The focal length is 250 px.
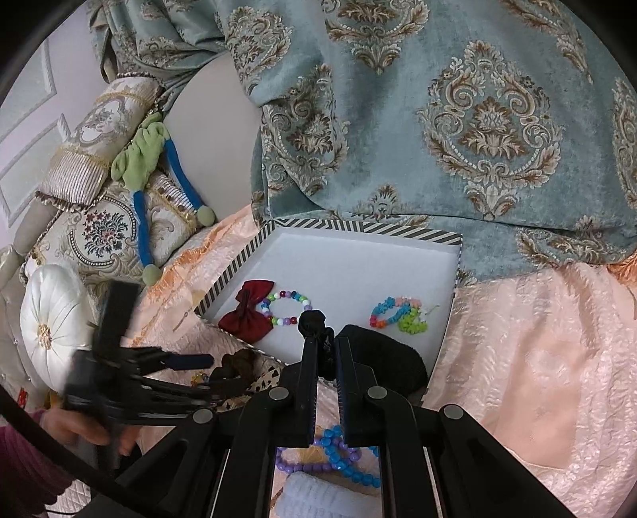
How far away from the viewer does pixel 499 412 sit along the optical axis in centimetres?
15.3

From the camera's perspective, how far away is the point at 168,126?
620 millimetres

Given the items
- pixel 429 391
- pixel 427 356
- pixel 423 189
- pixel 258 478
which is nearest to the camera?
pixel 258 478

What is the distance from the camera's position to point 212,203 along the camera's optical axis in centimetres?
75.6

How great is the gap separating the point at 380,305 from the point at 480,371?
0.449ft

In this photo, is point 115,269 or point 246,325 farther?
point 115,269

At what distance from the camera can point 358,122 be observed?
31.4 cm

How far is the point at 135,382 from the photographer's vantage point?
13.8 centimetres

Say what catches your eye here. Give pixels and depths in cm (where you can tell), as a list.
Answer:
- bead bracelet [284,307]
- teal curtain [438,119]: 25.7 cm
- black pouch [382,358]: 20.6 cm
- black scrunchie [312,318]: 13.2 cm
- striped tray [239,259]: 39.9 cm
- red bow [249,310]: 33.4 cm

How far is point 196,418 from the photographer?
0.057 metres

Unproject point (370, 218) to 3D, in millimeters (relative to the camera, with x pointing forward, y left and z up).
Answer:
(370, -77, 101)

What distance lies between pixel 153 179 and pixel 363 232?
2.632 ft

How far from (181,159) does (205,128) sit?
0.676 feet

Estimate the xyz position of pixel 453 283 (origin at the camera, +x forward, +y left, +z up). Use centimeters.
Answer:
(26.5, -15.9, -0.1)

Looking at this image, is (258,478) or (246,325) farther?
(246,325)

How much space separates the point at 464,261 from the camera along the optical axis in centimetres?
27.8

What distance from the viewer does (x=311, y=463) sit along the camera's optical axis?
0.602ft

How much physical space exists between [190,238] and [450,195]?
78.3 centimetres
